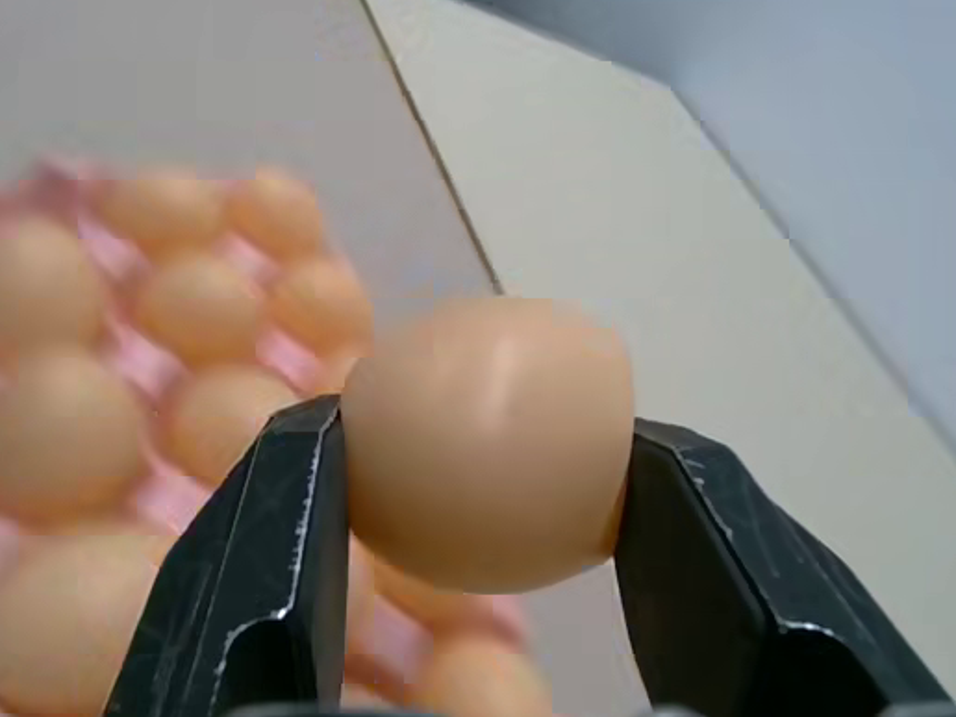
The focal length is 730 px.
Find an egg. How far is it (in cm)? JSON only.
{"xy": [490, 415], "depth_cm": 8.4}
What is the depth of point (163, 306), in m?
0.21
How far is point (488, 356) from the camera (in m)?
0.09
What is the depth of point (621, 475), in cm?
8.7
